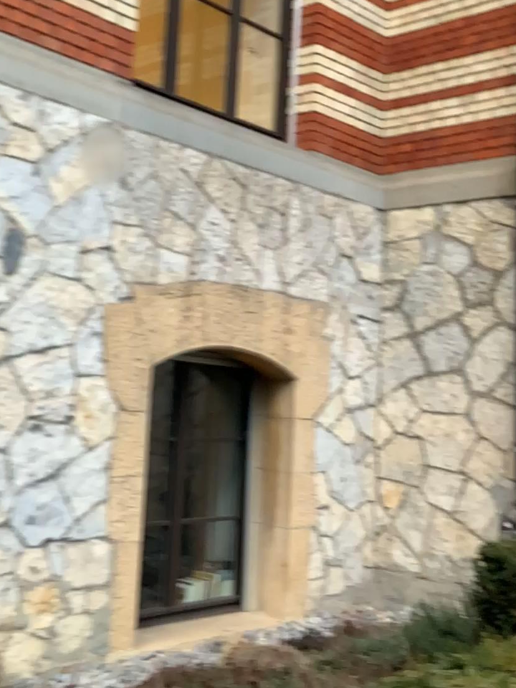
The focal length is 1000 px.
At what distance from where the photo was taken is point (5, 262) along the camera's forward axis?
4.85 m

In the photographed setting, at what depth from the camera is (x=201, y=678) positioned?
13.4ft

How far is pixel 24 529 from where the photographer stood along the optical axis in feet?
16.2

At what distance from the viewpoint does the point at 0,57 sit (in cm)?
484

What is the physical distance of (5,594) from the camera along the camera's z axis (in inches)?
192

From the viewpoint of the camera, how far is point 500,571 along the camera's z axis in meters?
4.11

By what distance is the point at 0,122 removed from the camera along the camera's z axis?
4.84 m
